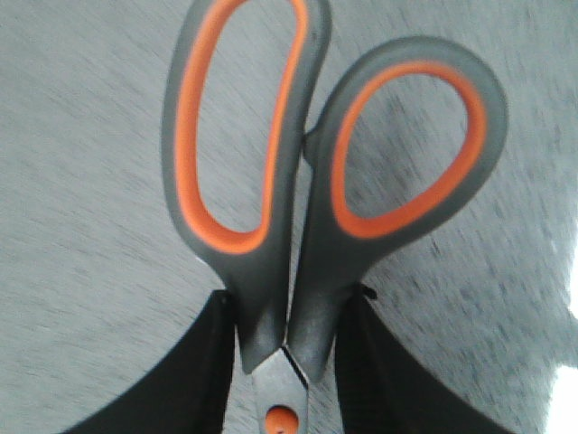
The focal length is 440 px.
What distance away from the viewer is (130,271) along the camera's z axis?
31.4cm

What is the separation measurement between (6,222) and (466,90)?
388 mm

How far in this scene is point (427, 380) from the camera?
0.08 metres

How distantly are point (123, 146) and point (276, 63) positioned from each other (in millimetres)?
129

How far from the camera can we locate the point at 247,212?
28.0cm

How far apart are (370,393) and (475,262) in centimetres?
16.5

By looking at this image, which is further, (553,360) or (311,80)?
(553,360)

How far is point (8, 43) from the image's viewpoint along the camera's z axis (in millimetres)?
376

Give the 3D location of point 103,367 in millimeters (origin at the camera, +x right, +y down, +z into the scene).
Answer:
(-133, 120, 321)

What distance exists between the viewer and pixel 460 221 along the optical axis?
22.8 cm

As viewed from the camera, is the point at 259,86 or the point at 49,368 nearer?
the point at 259,86

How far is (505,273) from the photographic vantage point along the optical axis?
219 mm

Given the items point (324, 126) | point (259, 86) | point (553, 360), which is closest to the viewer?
point (324, 126)

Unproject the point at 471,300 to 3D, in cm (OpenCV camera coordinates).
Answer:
(9.1, 5.1, 22.4)

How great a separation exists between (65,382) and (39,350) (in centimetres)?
3.5

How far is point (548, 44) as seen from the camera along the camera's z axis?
0.22 meters

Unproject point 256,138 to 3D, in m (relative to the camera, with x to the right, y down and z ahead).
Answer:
(-0.021, -0.038, 0.280)

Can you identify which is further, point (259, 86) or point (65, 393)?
point (65, 393)

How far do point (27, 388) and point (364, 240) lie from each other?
0.36 metres

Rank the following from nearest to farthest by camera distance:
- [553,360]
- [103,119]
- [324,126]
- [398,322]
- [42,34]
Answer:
1. [324,126]
2. [553,360]
3. [398,322]
4. [103,119]
5. [42,34]

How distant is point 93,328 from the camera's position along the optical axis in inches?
12.83

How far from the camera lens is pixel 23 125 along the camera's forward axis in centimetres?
36.6

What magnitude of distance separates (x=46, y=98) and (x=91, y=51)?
0.187 ft
